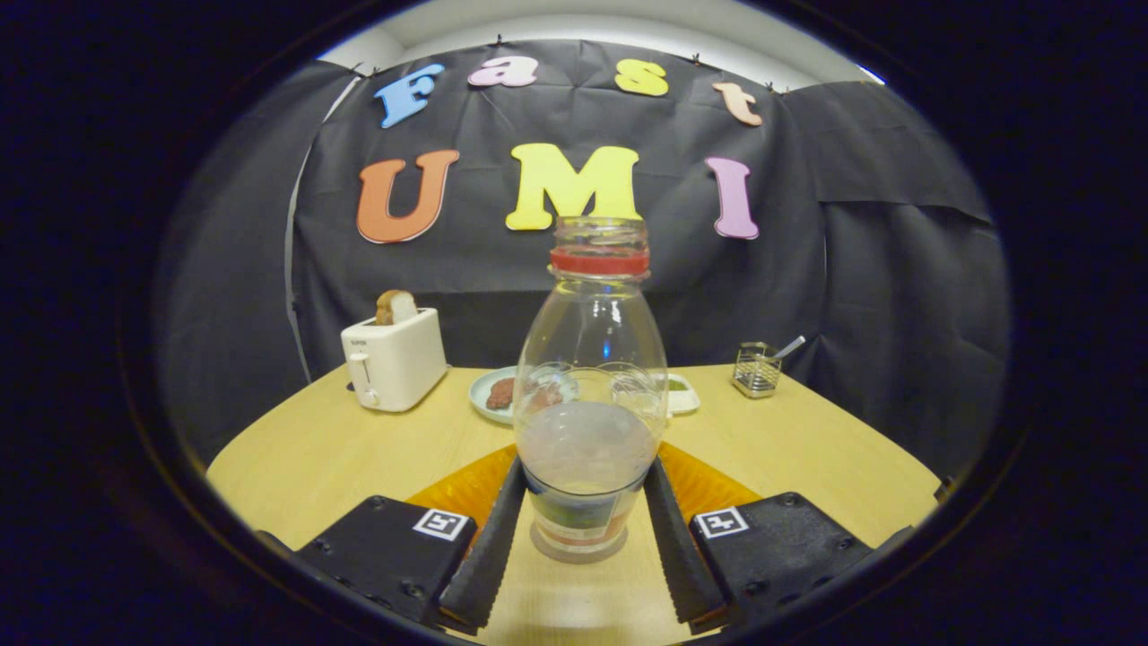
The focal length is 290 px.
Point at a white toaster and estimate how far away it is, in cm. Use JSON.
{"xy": [396, 360], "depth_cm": 39.8}
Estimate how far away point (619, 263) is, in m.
0.09
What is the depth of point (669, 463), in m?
0.12
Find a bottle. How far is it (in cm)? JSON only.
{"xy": [592, 362], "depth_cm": 9.0}
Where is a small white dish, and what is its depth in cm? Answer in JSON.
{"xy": [500, 415], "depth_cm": 41.9}
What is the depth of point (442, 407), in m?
0.45
